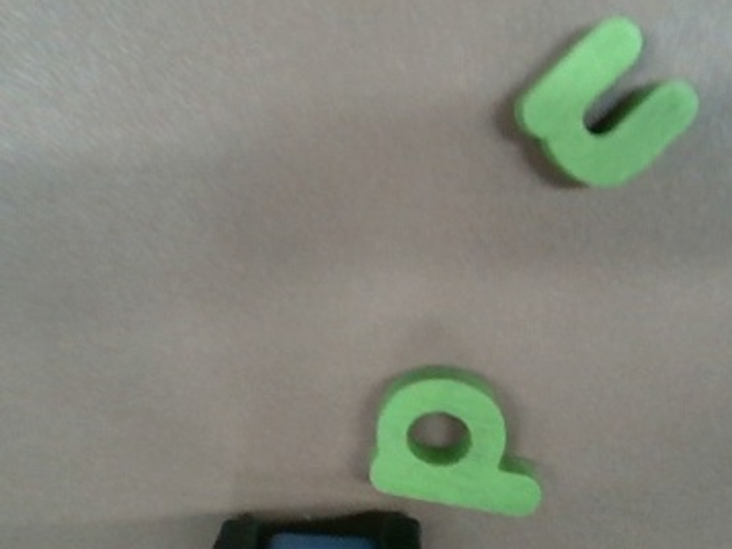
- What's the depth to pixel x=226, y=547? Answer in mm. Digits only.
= 146
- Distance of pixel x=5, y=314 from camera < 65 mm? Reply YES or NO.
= NO.
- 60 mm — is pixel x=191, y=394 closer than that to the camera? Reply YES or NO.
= NO.
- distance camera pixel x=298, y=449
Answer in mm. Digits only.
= 154
